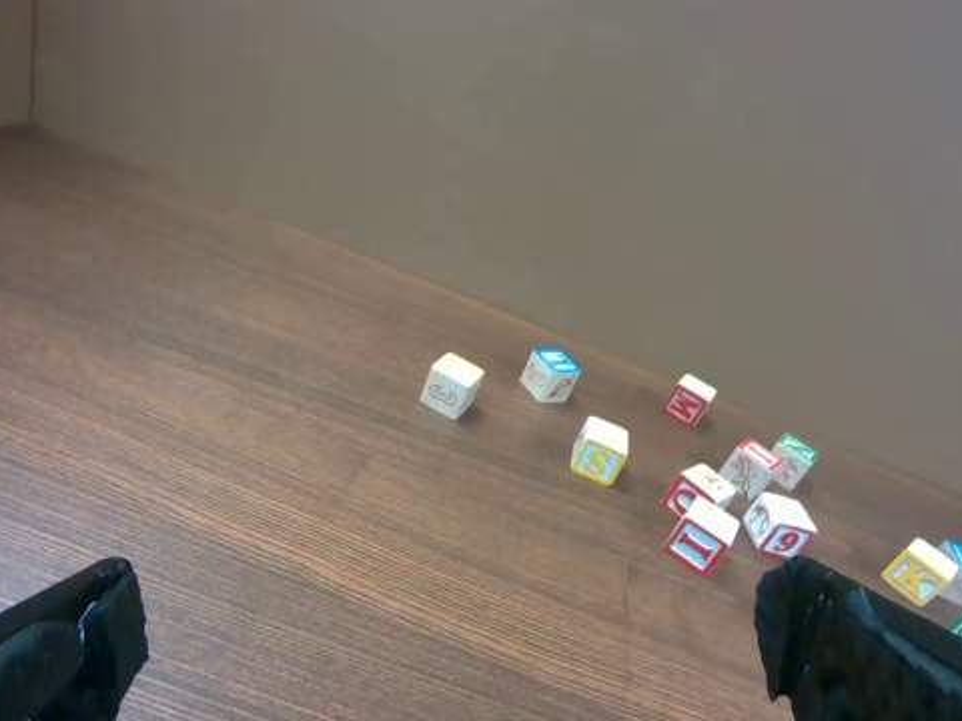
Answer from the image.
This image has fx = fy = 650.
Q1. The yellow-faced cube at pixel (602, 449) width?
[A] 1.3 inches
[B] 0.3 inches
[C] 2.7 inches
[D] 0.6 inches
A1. A

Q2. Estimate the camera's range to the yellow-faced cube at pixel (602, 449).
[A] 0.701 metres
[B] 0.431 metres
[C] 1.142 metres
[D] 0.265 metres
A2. B

